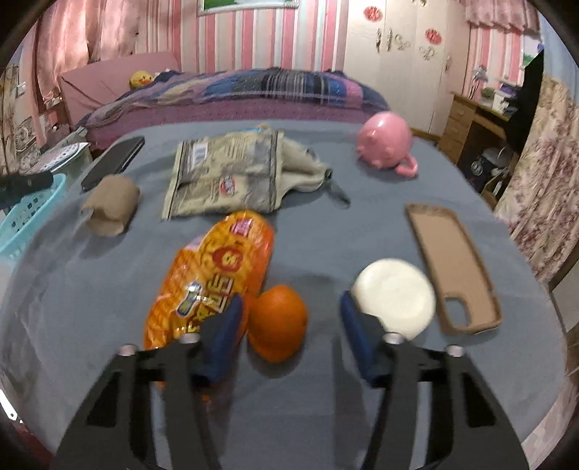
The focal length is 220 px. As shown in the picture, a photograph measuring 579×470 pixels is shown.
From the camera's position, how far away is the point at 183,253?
0.148 m

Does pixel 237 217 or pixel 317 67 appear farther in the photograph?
pixel 317 67

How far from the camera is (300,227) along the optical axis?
0.192 meters

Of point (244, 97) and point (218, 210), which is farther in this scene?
point (244, 97)

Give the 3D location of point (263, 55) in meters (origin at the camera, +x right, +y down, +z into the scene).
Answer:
(-0.353, -2.394, 2.194)

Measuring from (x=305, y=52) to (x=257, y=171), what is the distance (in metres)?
3.062

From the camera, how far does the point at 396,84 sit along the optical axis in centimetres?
187.6

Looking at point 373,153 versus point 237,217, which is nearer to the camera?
point 237,217

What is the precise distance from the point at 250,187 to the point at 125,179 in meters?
0.144

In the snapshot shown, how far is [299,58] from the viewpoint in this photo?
7.290 ft

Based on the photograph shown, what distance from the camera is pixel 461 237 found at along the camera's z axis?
0.191 meters

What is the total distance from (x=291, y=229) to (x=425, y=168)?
276mm

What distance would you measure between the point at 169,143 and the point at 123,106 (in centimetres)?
129.5

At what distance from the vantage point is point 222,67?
2.290m

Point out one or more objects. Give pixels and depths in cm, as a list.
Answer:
- round white disc [396,297]: 12.7 cm
- glossy orange snack wrapper [214,278]: 14.1 cm
- crumpled beige printed bag [224,174]: 19.8 cm
- tan phone case [456,268]: 16.2 cm
- brown cardboard tube [112,206]: 16.4 cm
- pink piggy bank [385,145]: 25.4 cm

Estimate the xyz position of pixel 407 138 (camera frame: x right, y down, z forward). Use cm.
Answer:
(16.7, -14.1, 26.5)

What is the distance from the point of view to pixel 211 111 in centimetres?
101.6

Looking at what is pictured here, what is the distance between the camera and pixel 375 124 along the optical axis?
0.262 meters
